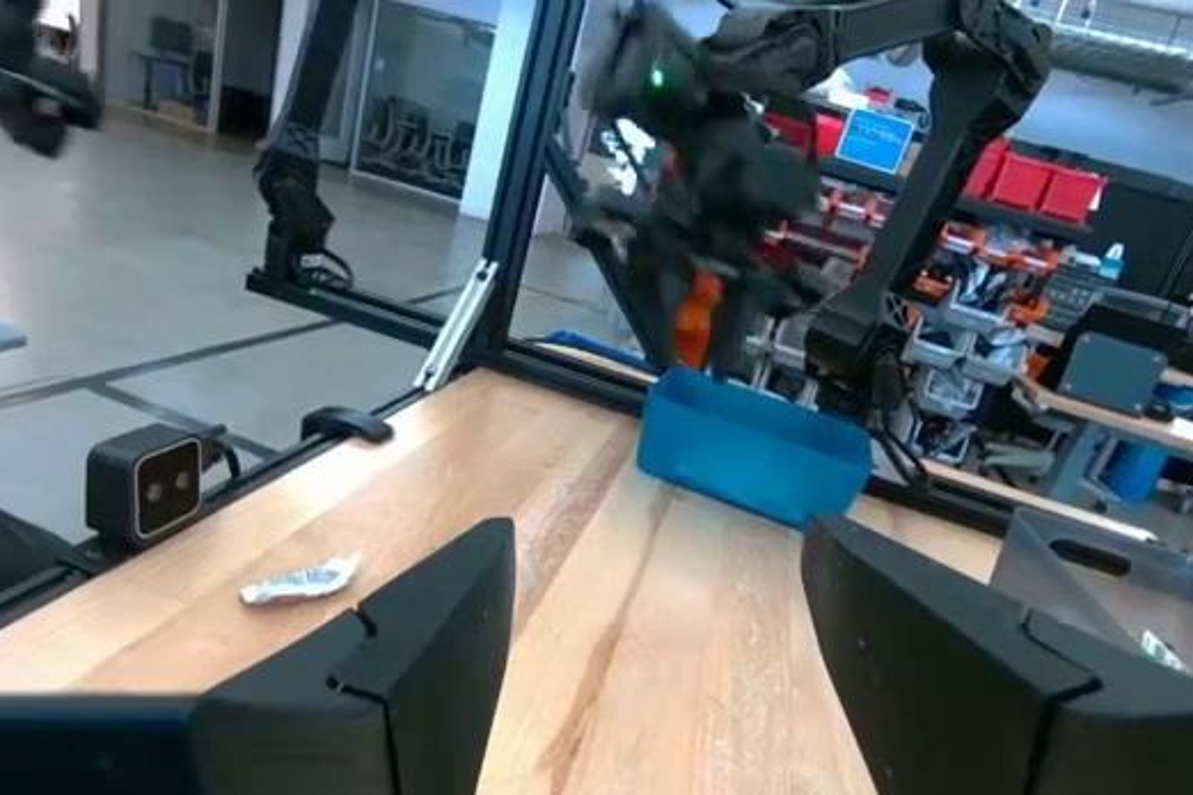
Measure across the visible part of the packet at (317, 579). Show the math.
True size: about 6.0 cm
Endpoints: (245, 603), (358, 567)
Size in pixels = sqrt((358 - 245)^2 + (603 - 567)^2) = 119 px
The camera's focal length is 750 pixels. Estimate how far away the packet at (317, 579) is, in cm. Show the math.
Distance from the camera = focal length * true size / size in pixels = 750 * 6.0 / 119 = 37.8 cm
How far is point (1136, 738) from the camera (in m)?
0.049
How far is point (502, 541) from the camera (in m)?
0.095
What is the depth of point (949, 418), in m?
2.095
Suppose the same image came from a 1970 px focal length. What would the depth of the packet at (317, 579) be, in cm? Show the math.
Distance from the camera = focal length * true size / size in pixels = 1970 * 6.0 / 119 = 99.3 cm
